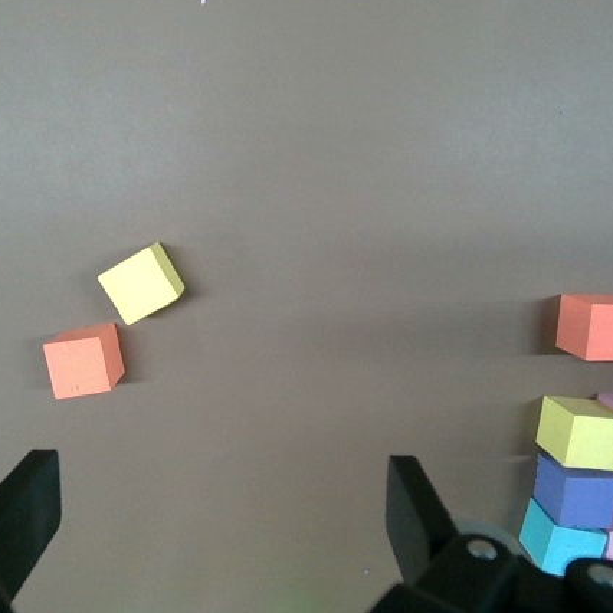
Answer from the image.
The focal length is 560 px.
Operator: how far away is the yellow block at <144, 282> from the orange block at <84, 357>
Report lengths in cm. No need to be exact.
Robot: 10cm
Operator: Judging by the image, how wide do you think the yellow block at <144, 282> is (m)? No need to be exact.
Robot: 0.07m
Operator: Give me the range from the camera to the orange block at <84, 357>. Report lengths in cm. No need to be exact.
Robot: 57cm
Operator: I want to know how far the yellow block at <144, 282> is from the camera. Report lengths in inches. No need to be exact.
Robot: 22in
